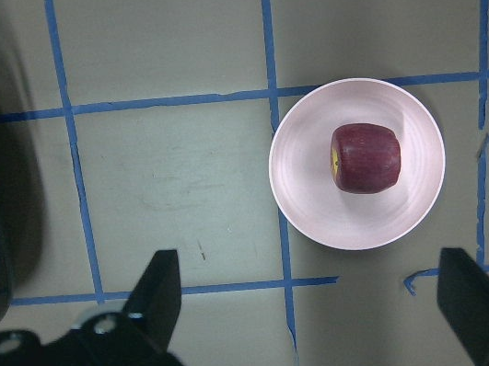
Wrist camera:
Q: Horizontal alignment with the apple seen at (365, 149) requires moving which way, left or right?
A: To reach the apple seen at (365, 149), the hand has to go right.
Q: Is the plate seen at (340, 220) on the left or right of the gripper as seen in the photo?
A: Relative to the gripper, the plate seen at (340, 220) is on the right.
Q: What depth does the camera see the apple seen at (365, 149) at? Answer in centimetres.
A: The distance from the camera to the apple seen at (365, 149) comes out to 42.7 centimeters.
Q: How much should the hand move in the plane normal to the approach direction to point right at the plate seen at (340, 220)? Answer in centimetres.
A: To center the plate seen at (340, 220) on the tool axis, the gripper moves 5.6 centimeters right and 11.2 centimeters down.
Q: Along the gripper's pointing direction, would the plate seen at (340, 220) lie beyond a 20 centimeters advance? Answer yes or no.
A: yes
